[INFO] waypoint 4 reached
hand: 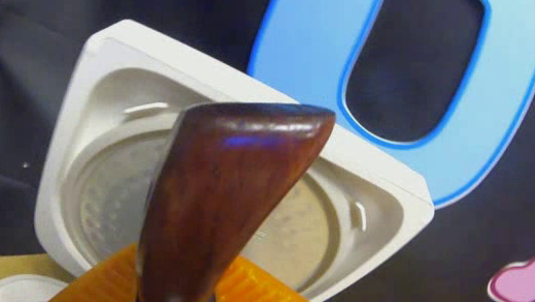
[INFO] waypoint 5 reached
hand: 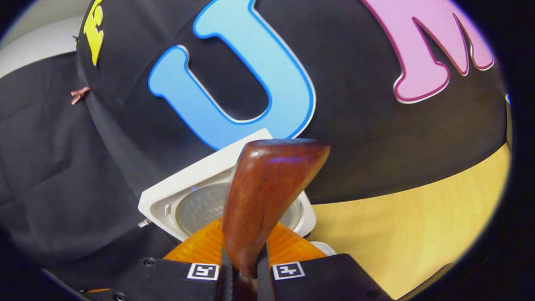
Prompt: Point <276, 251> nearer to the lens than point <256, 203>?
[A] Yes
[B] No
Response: [B] No

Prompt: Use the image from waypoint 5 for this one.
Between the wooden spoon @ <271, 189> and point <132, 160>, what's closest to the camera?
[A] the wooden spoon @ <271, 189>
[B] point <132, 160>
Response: [A] the wooden spoon @ <271, 189>

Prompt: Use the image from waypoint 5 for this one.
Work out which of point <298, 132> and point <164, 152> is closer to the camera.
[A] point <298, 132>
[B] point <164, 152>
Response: [A] point <298, 132>

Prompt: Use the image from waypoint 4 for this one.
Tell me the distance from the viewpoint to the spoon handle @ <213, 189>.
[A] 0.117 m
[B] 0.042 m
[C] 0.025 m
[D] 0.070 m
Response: [D] 0.070 m

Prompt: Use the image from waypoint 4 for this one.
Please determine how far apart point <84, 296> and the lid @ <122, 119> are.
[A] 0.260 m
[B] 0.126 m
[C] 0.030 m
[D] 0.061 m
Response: [B] 0.126 m

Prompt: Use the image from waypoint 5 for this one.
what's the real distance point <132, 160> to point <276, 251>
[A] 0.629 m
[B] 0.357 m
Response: [A] 0.629 m

